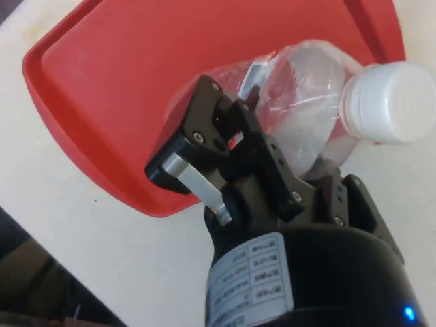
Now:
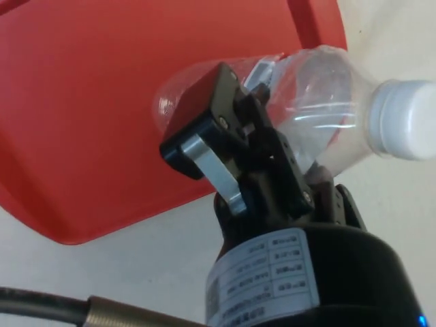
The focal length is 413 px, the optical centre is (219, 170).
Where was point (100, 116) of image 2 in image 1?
[165, 104]
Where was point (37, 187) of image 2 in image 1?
[125, 168]
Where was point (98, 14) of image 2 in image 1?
[150, 12]
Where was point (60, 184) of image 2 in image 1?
[143, 165]
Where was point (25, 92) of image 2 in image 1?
[104, 88]
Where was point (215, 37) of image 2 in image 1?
[256, 16]
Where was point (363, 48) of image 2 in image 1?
[419, 3]
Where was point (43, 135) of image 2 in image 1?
[123, 124]
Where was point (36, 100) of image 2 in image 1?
[114, 95]
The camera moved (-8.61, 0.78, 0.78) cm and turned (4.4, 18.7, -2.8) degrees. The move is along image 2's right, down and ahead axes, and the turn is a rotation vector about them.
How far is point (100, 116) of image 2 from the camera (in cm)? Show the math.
Match in image 1: (165, 104)
Lens distortion: small
Corrected for the turn = (165, 104) rotated by (-4.4, -18.7, 2.8) degrees = (21, 125)
Shift in x = 21 − 100 = -79 px
Pixels from centre = 21 − 219 = -198 px
Depth = (focal length × move right − pixels from centre × move ahead) / shift = (413 × (-8.61) − (-198) × 0.78) / (-79) = (-3555.93 − (-154.44)) / (-79) = -3401.49 / (-79) = 43.1 cm
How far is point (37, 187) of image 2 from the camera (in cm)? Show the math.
Match in image 1: (125, 168)
Lens distortion: small
Corrected for the turn = (125, 168) rotated by (-4.4, -18.7, 2.8) degrees = (-35, 193)
Shift in x = -35 − 37 = -72 px
Pixels from centre = -35 − 219 = -254 px
Depth = (focal length × move right − pixels from centre × move ahead) / shift = (413 × (-8.61) − (-254) × 0.78) / (-72) = (-3555.93 − (-198.12)) / (-72) = -3357.81 / (-72) = 46.6 cm
